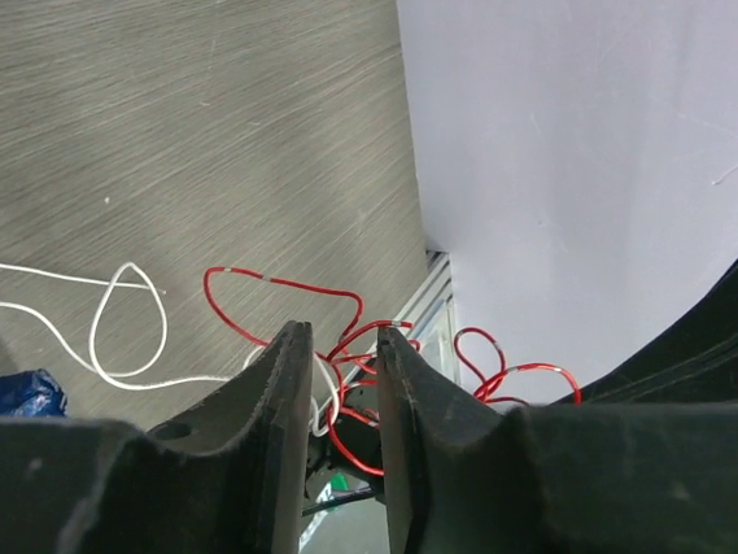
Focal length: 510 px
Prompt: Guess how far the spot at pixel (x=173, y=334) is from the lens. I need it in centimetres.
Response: 34.9 cm

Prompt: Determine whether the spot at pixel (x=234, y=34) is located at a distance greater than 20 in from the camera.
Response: no

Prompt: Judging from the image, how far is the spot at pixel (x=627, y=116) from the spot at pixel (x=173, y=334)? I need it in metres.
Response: 0.480 m

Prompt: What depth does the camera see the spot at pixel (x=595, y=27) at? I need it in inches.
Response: 19.3 in

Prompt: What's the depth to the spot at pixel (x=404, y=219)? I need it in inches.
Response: 24.1 in

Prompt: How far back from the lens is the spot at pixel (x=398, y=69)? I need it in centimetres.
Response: 54.3 cm

